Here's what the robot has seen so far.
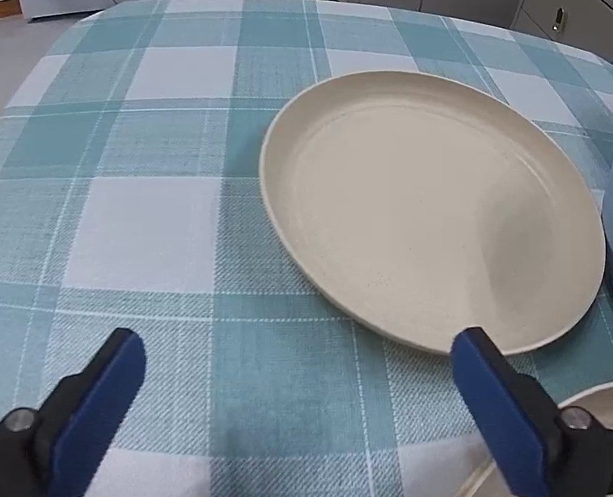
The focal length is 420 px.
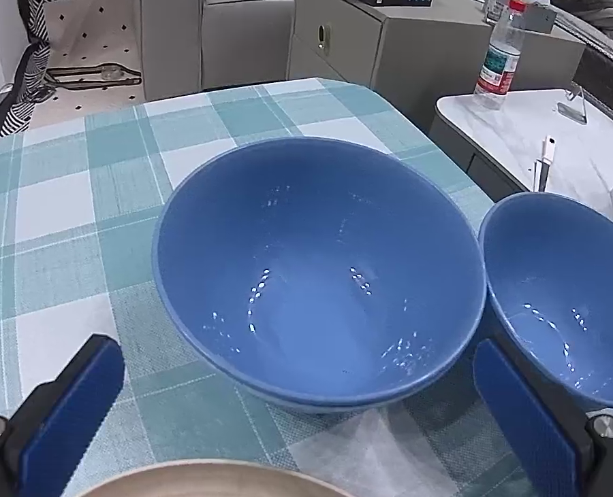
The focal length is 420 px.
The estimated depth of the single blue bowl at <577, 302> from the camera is 27.6 cm.
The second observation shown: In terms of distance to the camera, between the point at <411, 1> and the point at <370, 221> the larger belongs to the point at <411, 1>.
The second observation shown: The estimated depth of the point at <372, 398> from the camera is 15.5 cm.
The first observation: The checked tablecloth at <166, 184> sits 22.1 cm from the camera.
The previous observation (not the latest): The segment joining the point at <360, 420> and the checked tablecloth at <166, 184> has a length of 15.8 cm.
